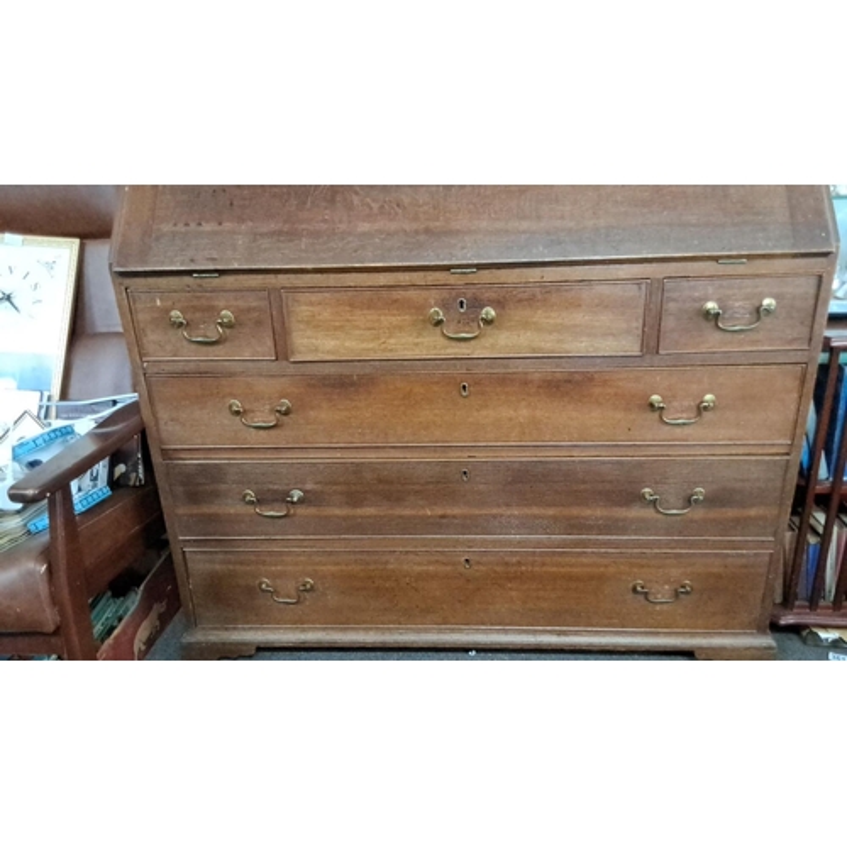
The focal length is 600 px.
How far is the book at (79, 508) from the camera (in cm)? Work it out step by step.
Endpoints: (27, 531), (110, 488)
True size ≈ 20.1 cm
Size in pixels = √((110 - 27)² + (531 - 488)²) = 93 px
Distance from the camera = focal length × true size / size in pixels = 600 × 20.1 / 93 = 129.7 cm
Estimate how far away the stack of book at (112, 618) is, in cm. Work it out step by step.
Endpoints: (137, 588), (95, 639)
True size ≈ 16.3 cm
Size in pixels = √((137 - 95)² + (639 - 588)²) = 66 px
Distance from the camera = focal length × true size / size in pixels = 600 × 16.3 / 66 = 148.2 cm
